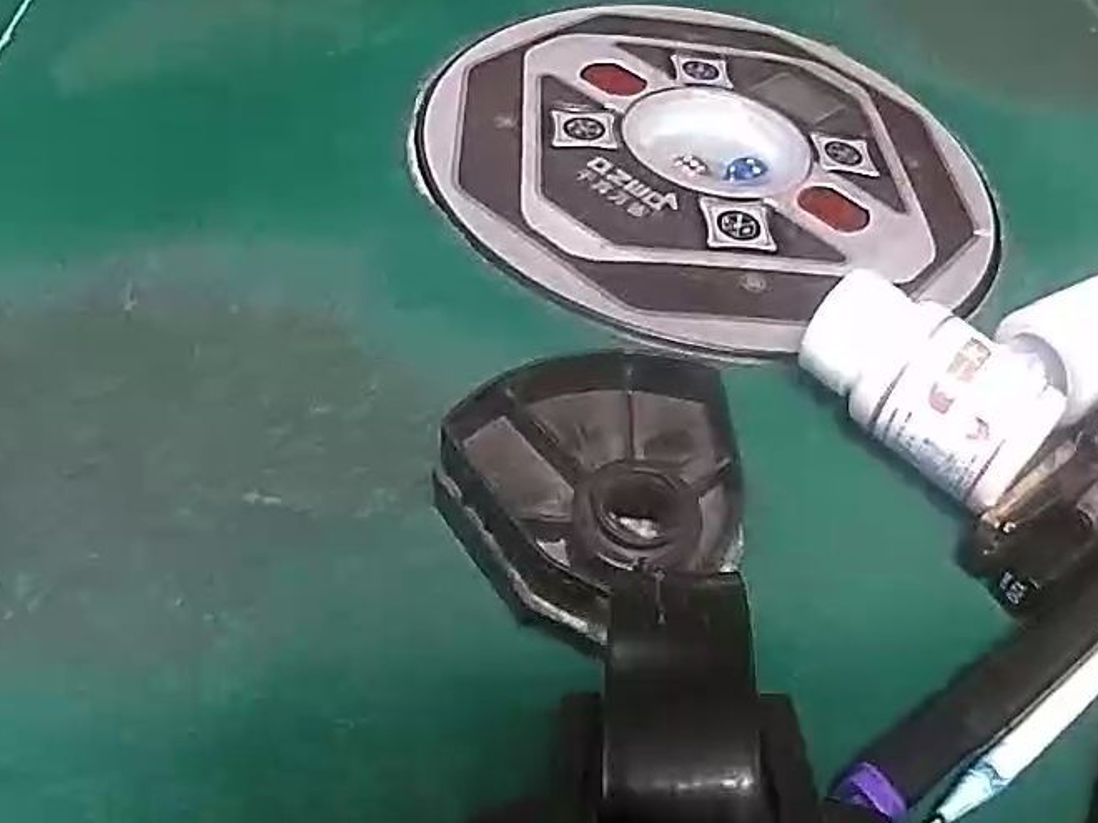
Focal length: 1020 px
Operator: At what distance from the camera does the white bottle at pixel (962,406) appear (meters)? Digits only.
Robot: 0.222
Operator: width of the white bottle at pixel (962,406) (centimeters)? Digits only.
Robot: 3.5
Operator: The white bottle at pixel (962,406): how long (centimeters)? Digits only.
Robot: 6.1
